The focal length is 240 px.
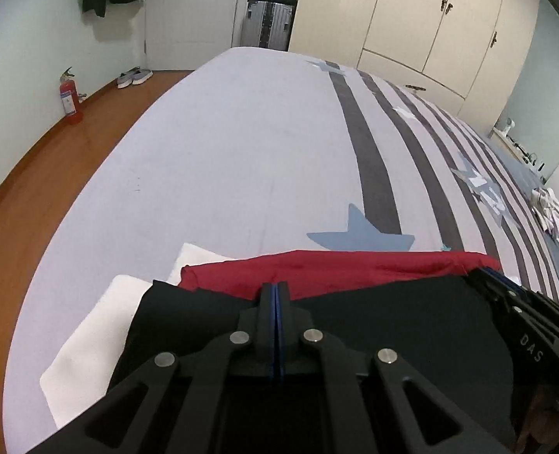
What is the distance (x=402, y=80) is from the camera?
110.4 cm

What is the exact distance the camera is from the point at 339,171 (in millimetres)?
257

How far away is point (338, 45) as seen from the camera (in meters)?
1.009

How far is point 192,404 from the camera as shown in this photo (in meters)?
0.046

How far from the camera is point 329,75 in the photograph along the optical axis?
503 millimetres

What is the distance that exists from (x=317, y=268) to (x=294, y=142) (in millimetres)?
178

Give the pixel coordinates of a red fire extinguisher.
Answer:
[70,96]

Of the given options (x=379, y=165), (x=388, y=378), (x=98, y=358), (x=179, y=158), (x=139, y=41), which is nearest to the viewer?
(x=388, y=378)

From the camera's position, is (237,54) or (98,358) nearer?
(98,358)

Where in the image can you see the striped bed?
(238, 147)

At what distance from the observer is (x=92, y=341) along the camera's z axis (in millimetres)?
100

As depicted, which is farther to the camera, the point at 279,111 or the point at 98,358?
the point at 279,111

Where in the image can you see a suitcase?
[269, 19]

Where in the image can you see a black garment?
[413,340]

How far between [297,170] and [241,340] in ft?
0.648

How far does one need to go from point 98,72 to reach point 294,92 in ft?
5.840

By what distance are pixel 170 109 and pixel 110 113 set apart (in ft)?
4.420

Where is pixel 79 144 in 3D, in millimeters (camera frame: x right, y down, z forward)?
(-1097, -454, 907)

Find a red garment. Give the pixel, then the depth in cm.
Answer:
(355, 269), 16.0 cm

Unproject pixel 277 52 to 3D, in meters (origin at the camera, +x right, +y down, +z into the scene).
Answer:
(0.000, -0.532, 0.584)

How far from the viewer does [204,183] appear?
0.212m

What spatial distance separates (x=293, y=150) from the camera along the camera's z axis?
0.265 m
